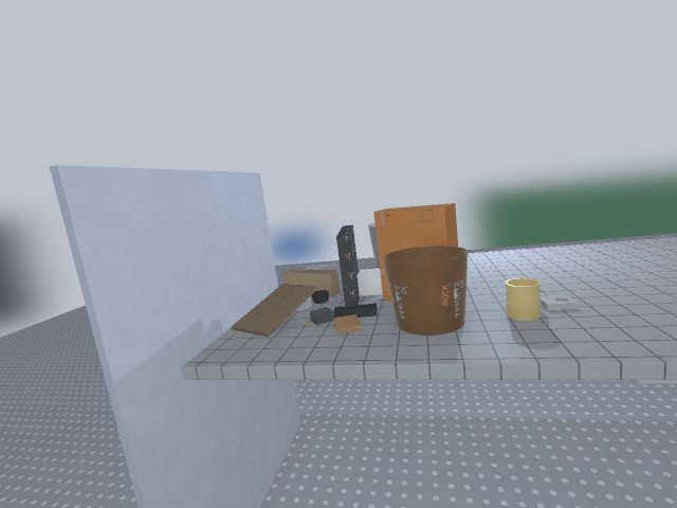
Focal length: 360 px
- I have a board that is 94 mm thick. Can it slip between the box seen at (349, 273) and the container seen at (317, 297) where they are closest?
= No.
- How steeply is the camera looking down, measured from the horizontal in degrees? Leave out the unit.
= 10
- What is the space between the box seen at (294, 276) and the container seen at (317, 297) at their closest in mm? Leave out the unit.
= 14
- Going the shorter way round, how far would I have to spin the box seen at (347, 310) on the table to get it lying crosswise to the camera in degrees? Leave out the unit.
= 5
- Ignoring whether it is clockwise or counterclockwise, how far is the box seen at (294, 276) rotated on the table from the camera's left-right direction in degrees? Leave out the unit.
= 32
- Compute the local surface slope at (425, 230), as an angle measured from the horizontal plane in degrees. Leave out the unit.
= 90
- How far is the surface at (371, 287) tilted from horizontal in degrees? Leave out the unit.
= 90
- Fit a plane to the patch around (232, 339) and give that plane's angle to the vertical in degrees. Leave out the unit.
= 90
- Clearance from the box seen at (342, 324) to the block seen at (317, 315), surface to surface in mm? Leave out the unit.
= 14
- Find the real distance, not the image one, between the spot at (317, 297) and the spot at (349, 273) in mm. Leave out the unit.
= 146
